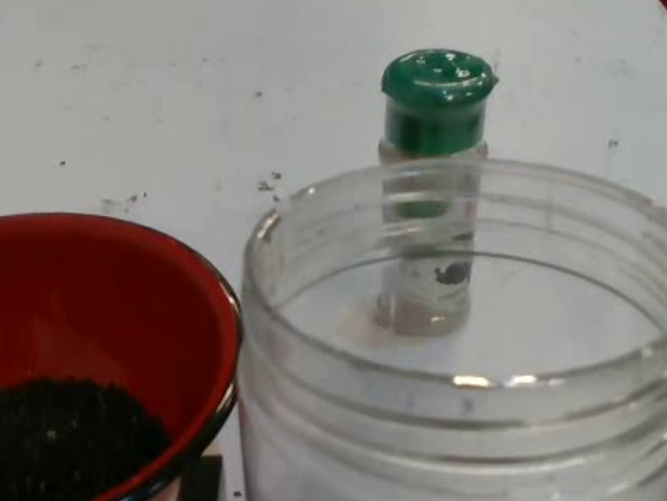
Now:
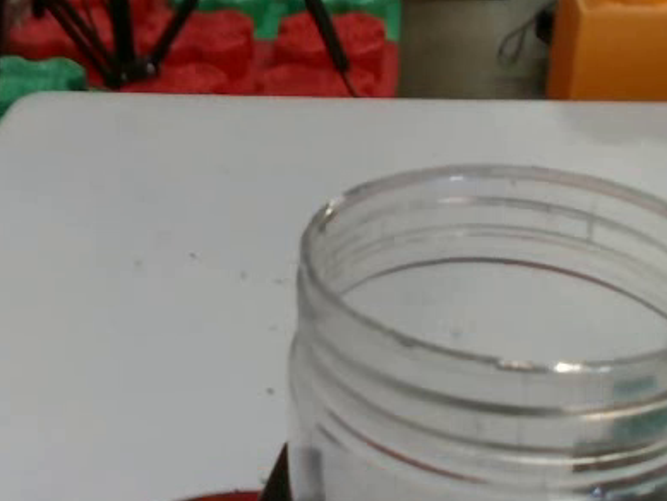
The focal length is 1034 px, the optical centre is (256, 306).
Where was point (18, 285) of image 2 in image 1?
out of view
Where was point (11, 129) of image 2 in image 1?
out of view
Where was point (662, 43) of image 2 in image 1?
out of view
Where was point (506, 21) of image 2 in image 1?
out of view
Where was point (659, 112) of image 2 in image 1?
out of view
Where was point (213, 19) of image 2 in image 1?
out of view
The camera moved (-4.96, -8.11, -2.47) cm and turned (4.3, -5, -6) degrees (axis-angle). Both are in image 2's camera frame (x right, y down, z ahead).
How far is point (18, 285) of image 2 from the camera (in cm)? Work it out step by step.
Match in image 1: out of view, so can't triangulate
Depth by eye ≈ 64.3 cm
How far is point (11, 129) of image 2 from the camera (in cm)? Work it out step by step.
Match in image 1: out of view, so can't triangulate
Depth by eye ≈ 82.8 cm
